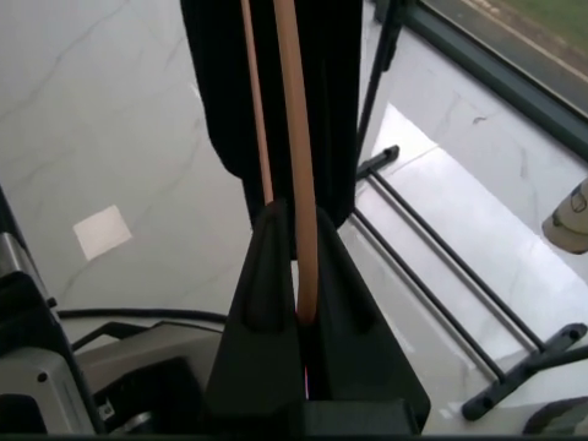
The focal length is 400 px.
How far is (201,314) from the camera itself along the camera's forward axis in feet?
3.418

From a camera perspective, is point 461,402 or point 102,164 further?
point 102,164

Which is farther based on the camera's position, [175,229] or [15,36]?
[15,36]

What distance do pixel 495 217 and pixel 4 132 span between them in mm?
1621

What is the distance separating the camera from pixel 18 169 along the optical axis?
47.98 inches

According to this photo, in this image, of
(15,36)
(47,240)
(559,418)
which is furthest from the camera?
(15,36)

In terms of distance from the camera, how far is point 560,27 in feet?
4.157

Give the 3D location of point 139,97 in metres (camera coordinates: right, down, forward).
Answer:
(-0.578, -0.462, 1.431)

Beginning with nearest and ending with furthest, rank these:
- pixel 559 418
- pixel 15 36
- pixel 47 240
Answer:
pixel 559 418 < pixel 47 240 < pixel 15 36

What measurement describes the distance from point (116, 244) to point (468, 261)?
3.256 ft

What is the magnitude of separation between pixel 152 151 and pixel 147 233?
321mm

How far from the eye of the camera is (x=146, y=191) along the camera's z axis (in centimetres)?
122.3

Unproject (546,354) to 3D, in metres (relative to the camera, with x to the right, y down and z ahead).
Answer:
(0.588, 0.313, 0.974)

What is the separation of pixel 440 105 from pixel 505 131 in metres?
0.219

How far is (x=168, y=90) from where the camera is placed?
58.46 inches

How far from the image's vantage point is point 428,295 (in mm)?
1094

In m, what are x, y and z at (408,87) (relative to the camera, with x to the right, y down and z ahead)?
(0.406, -0.475, 1.453)

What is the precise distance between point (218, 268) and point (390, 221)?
0.525 meters

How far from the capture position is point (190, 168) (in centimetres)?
129.5

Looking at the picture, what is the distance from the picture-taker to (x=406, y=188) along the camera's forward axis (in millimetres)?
1251

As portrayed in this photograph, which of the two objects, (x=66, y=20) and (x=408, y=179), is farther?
(x=66, y=20)

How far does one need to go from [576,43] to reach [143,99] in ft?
4.630

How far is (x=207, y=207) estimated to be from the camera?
4.014 ft
